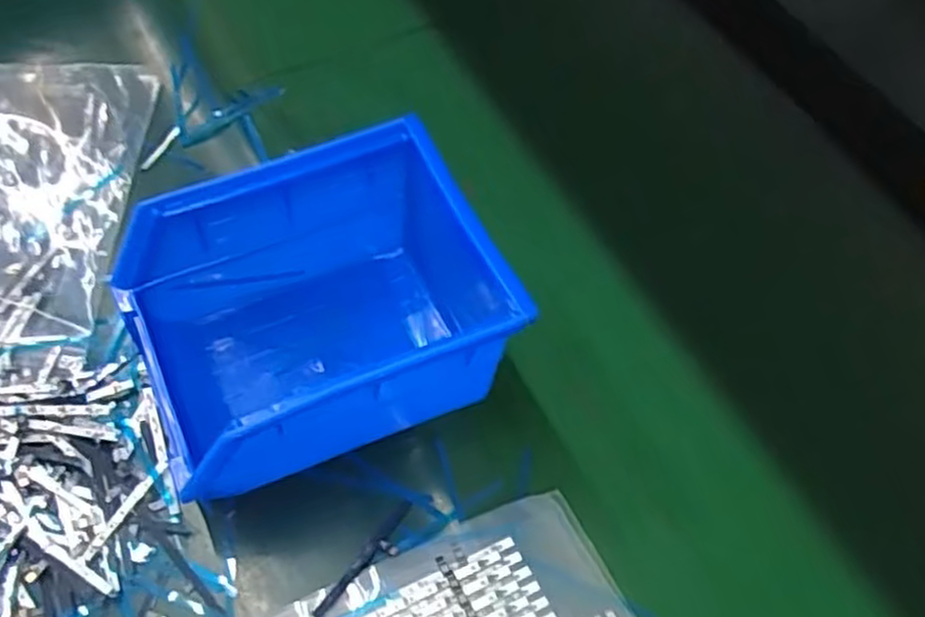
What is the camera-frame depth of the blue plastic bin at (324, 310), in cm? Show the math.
Edges: (144, 367), (499, 251)
Real size across the view: about 15.0 cm
Size in pixels = sqrt((499 - 144)^2 + (367 - 251)^2) = 373 px
Focal length: about 760 px
Distance from the camera = focal length * real size / size in pixels = 760 * 15.0 / 373 = 30.6 cm
